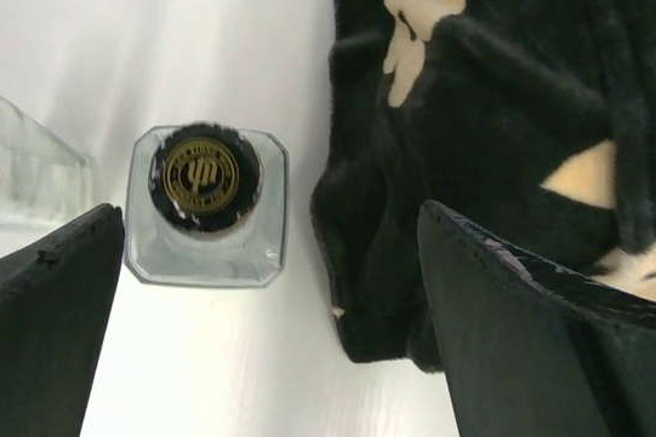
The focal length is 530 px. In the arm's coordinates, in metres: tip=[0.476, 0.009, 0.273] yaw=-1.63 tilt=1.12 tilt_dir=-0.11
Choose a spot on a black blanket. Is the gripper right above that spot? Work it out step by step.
Black blanket: at (555, 58)
Where the gripper would land: (257, 228)
Gap right in the picture ≈ 0.142 m
Gap up in the picture ≈ 0.082 m
Picture right, in the arm's axes = (cos(yaw), sin(yaw)) = (cos(-1.63), sin(-1.63)) = (-0.059, -0.998)
Picture up, in the arm's axes = (-sin(yaw), cos(yaw)) = (0.998, -0.059)
Move = gap right * picture right + gap up * picture up = 0.142 * (-0.059, -0.998) + 0.082 * (0.998, -0.059) = (0.073, -0.147) m
New position = tip + move = (0.476, 0.009) + (0.073, -0.147) = (0.549, -0.138) m
Distance to move = sqrt(0.073^2 + (-0.147)^2) = 0.164 m
Lined up (within 0.02 m)? 0.164 >= 0.02, so no
